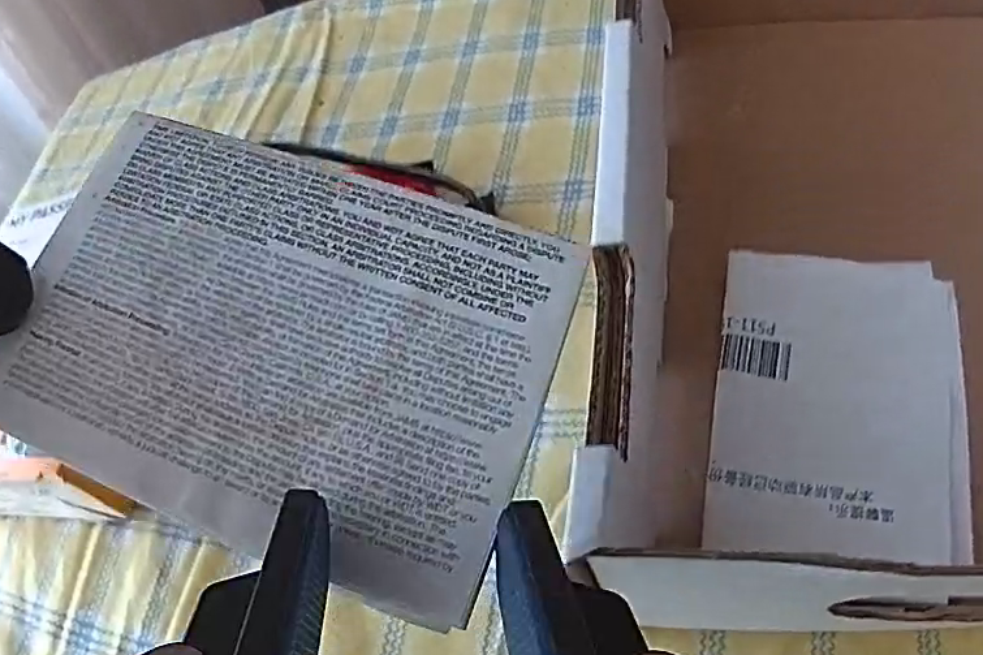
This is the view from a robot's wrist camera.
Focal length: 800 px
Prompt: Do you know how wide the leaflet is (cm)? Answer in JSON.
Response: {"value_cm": 7.3}

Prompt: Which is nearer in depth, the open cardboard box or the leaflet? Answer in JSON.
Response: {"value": "leaflet"}

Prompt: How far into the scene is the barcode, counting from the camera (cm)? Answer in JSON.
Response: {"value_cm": 21.3}

